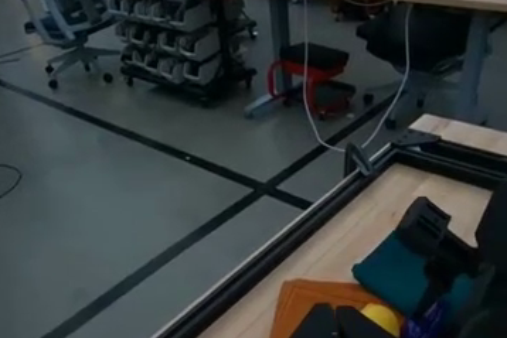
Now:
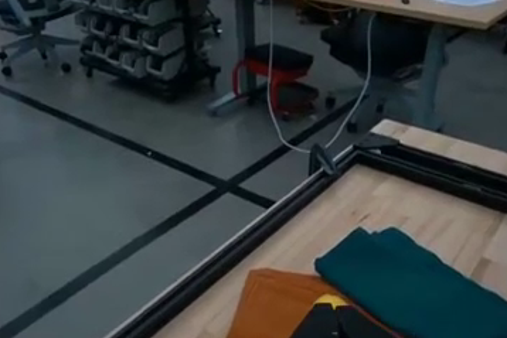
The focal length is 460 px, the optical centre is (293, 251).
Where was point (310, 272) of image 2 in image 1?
[348, 280]
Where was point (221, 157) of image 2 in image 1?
[259, 159]
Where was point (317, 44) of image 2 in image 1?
[353, 40]
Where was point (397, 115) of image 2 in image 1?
[438, 109]
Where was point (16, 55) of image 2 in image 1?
[61, 69]
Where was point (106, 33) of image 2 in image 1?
[145, 41]
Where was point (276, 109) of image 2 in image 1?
[313, 109]
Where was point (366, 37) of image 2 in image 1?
[403, 30]
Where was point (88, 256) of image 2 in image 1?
[130, 262]
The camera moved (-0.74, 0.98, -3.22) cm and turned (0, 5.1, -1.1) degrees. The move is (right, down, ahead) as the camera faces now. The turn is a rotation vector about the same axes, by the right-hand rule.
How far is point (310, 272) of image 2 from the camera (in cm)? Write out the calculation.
Match in image 1: (348, 280)
Lens distortion: small
With the camera's turn undone = (348, 280) rotated by (0, -5.1, 1.1) degrees = (306, 280)
Shift in y = 280 - 272 = 8 px, too small to triangulate
Depth ≈ 57.6 cm
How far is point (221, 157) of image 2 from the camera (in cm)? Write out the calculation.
Match in image 1: (259, 159)
Lens distortion: small
With the camera's turn undone = (259, 159) rotated by (0, -5.1, 1.1) degrees = (219, 157)
Shift in x = 219 - 221 = -2 px, too small to triangulate
Depth ≈ 254.5 cm
